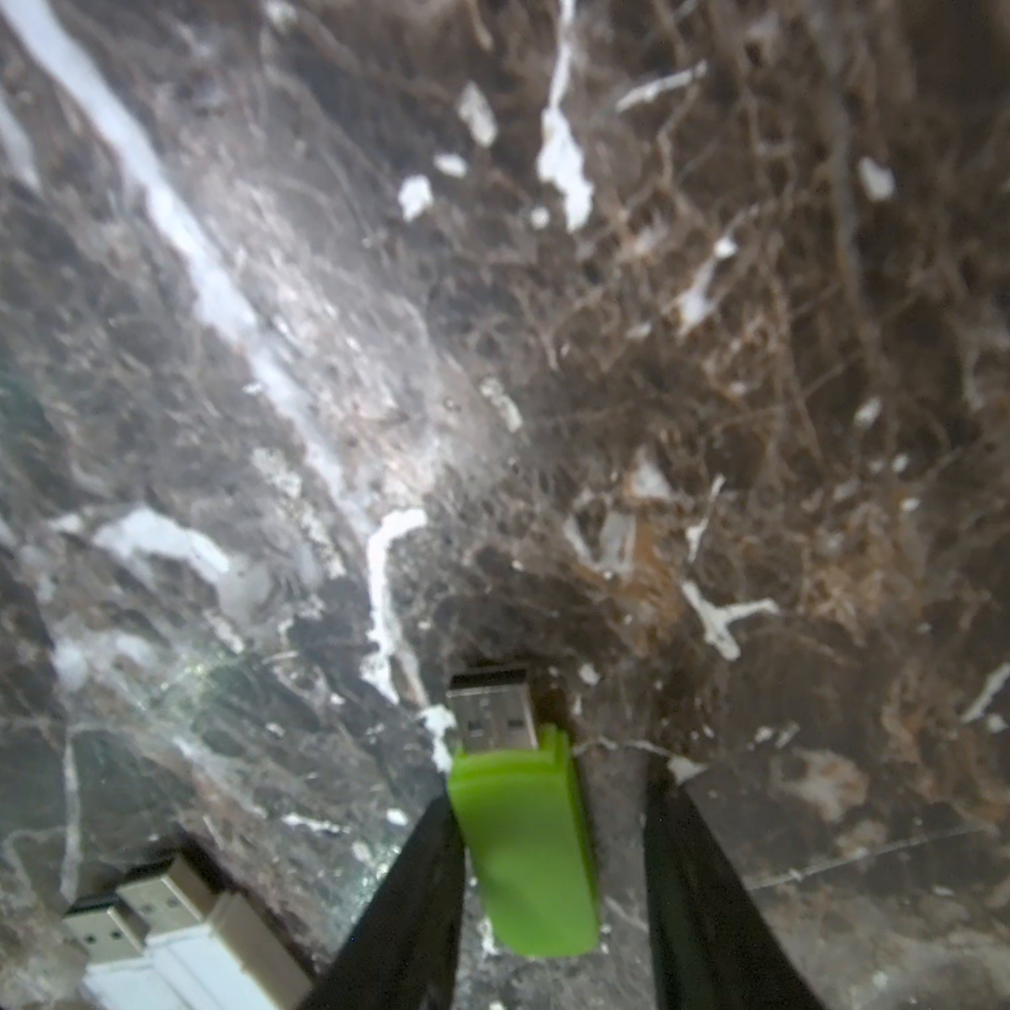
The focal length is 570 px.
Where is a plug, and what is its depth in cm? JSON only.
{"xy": [491, 708], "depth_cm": 8.1}
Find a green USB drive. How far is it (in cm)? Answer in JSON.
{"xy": [527, 840], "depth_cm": 8.6}
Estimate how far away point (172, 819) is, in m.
0.10
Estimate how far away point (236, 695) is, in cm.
9.3
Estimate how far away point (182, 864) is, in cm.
10.5
